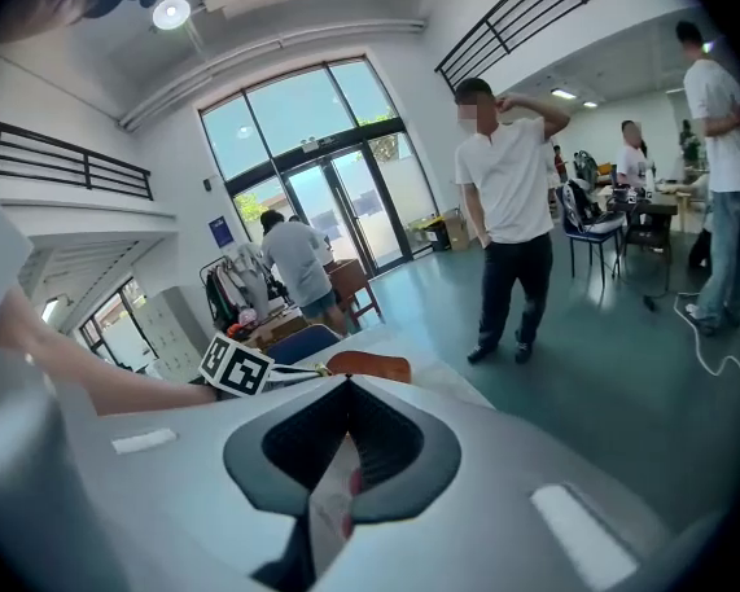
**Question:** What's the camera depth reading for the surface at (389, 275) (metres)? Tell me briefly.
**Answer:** That's 3.58 metres.

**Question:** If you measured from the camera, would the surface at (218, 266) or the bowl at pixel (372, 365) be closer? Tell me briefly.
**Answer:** The bowl at pixel (372, 365) is closer.

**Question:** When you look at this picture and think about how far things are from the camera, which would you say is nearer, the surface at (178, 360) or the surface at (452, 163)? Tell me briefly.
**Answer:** The surface at (178, 360), I think.

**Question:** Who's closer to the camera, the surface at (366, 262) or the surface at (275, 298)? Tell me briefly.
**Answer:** It's the surface at (275, 298).

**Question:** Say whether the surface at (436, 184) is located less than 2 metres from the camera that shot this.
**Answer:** No.

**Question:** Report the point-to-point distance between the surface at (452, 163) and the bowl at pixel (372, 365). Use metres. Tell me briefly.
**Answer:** It comes to 4.10 metres.

